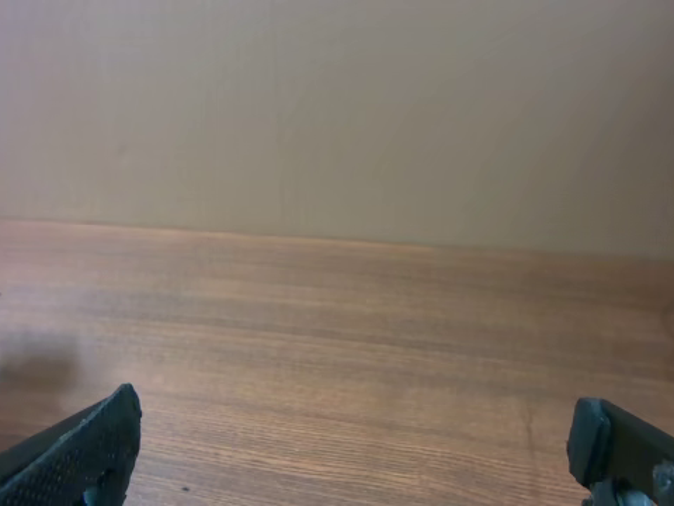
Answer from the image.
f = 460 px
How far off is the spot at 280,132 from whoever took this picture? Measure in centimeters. 60.9 centimeters
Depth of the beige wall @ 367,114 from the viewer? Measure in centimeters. 57.6 centimeters
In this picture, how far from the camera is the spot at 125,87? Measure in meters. 0.625 meters
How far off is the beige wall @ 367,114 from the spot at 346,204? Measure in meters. 0.125 meters
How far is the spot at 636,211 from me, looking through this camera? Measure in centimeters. 55.9 centimeters
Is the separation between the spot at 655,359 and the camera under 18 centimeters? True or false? False
